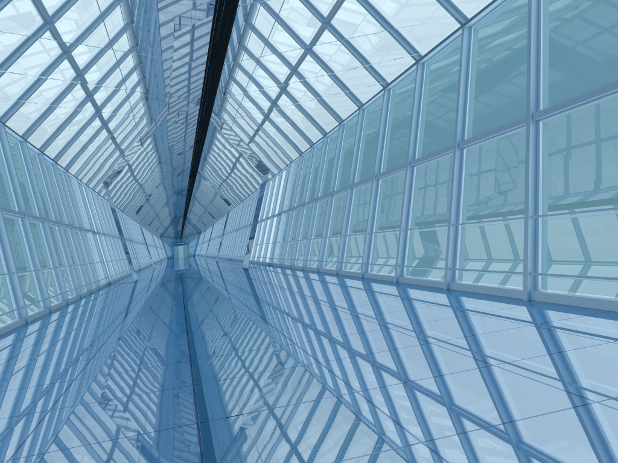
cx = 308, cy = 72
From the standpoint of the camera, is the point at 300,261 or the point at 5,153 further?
the point at 300,261

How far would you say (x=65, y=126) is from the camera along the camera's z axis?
40.5 ft

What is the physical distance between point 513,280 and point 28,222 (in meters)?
34.6

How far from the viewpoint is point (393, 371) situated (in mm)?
3705

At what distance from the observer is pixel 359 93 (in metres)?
12.9

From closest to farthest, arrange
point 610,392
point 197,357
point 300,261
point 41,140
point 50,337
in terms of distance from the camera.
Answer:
point 610,392 < point 197,357 < point 50,337 < point 41,140 < point 300,261

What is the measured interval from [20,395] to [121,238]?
1945cm

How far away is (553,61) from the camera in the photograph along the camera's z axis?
47.8 meters

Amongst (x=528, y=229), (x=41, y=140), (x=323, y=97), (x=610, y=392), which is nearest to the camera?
(x=610, y=392)

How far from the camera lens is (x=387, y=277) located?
1031cm

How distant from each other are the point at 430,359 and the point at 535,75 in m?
4.52

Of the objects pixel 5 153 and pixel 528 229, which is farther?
pixel 5 153

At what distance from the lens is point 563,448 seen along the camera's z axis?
2205 millimetres

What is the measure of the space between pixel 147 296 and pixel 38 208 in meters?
4.05

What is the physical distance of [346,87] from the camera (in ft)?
38.5

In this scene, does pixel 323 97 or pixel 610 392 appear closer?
pixel 610 392

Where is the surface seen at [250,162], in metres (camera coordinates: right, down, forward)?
(-2.26, 3.46, 19.60)

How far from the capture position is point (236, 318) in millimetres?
7279

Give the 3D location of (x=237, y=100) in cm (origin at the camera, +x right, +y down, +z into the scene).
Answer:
(-139, 54, 991)

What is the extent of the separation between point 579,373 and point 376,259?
88.5ft

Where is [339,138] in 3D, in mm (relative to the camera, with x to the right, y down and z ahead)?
(1002, 2169, 16800)

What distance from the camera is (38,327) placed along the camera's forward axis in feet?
29.1

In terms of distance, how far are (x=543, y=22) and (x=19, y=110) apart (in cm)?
4826
